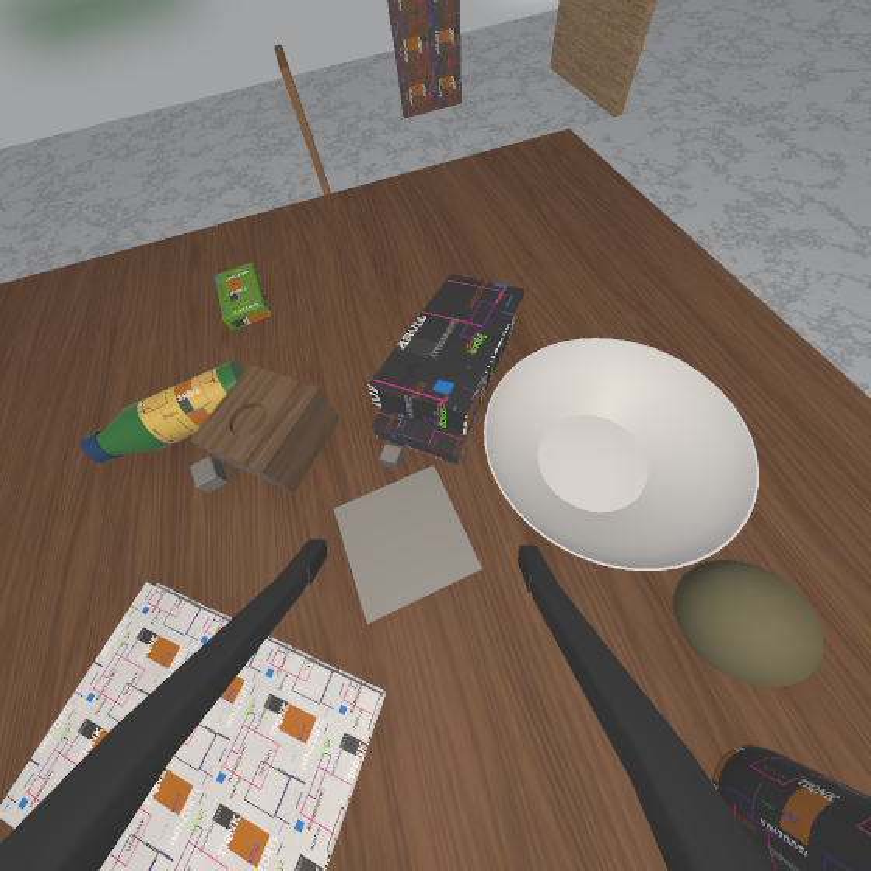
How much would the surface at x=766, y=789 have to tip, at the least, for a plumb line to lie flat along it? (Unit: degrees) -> 0°
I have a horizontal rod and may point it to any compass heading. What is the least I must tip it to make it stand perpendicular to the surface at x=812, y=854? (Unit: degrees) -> 0°
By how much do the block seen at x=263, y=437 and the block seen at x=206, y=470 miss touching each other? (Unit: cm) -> 0.7 cm
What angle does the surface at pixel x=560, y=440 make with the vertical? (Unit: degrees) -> 90°
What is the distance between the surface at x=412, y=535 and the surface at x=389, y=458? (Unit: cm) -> 7.4 cm
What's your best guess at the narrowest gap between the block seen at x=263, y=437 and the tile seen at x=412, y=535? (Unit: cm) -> 4.7 cm
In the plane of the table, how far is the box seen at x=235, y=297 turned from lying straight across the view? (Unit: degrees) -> 66°
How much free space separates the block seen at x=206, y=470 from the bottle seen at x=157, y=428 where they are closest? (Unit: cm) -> 3.8 cm
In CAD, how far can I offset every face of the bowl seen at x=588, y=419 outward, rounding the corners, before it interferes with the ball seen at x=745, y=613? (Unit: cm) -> 0.9 cm
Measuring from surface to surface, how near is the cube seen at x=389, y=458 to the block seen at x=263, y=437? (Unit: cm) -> 6.6 cm
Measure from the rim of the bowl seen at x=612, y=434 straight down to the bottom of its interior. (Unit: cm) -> 5.2 cm
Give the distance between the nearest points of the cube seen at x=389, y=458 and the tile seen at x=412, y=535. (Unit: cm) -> 1.2 cm
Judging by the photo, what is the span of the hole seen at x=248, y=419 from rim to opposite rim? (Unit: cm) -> 3.4 cm
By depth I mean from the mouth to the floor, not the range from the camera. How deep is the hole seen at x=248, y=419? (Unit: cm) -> 0.5 cm
